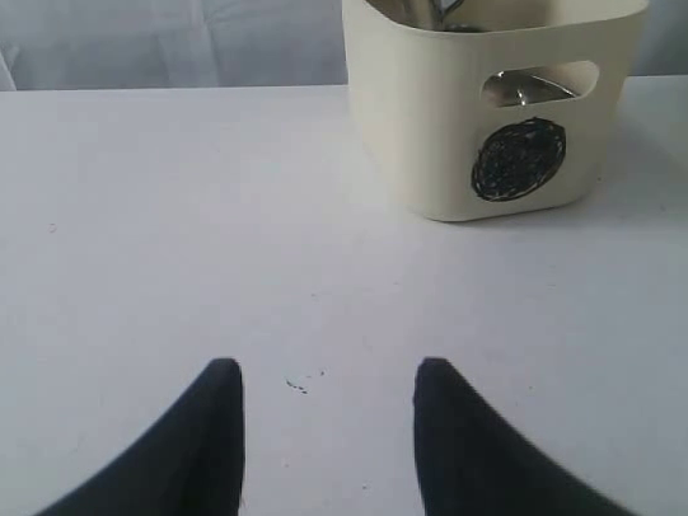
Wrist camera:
[request] What is the distance between the camera and the surface at (336, 240)? Tell me briefly.
[reply] 44.7 cm, roughly.
[request] What's the straight distance from the surface at (674, 341) over to the circle bin @ (422, 150)? Tell me briefly.
[reply] Looks like 18.6 cm.
[request] What is the distance between the camera and the surface at (520, 473)? Tell me briefly.
[reply] Maybe 8.0 cm.
